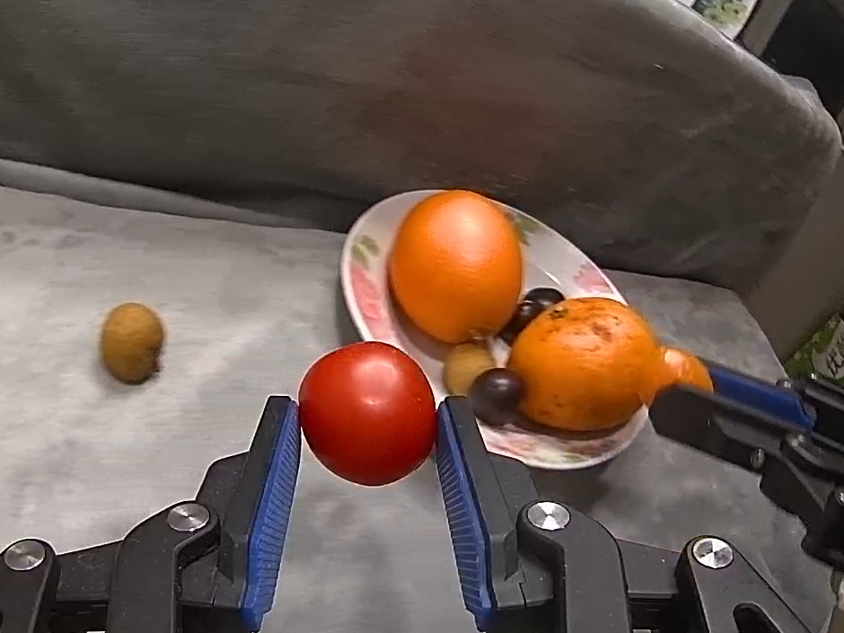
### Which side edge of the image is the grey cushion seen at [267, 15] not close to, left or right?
right

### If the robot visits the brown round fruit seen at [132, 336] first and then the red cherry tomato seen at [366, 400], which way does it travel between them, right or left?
right

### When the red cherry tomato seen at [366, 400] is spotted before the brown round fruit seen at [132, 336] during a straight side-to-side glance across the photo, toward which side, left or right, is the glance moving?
left

